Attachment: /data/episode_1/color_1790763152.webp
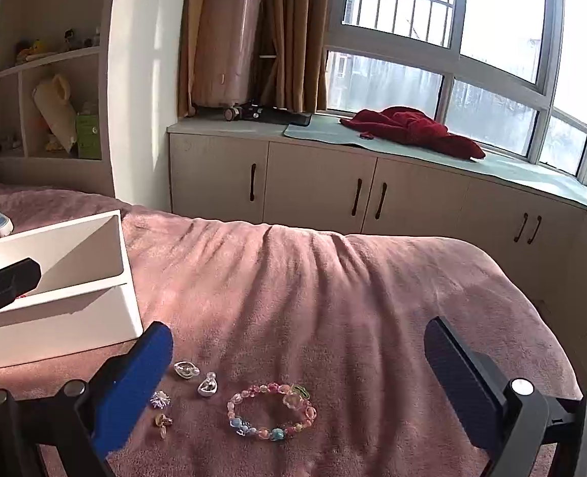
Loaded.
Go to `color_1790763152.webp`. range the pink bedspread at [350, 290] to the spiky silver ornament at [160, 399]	11 inches
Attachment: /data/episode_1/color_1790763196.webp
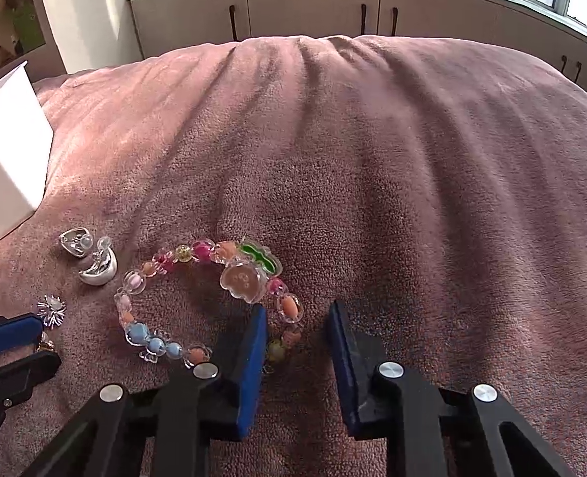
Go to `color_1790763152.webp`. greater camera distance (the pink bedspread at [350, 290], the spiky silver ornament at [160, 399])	the pink bedspread
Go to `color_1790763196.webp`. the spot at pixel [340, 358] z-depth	3 inches
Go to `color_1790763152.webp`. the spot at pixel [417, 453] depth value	9 inches
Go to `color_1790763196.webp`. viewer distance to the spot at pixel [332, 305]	5 inches
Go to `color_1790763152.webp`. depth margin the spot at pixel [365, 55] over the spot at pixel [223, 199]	9 inches
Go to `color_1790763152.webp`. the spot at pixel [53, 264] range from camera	15 inches
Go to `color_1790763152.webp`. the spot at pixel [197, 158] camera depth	40 inches
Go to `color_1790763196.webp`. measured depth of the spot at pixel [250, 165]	7 inches
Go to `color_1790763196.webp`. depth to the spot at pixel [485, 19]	23 inches
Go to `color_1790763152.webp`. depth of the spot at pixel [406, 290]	17 inches
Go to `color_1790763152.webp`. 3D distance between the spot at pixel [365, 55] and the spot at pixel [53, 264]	59 inches
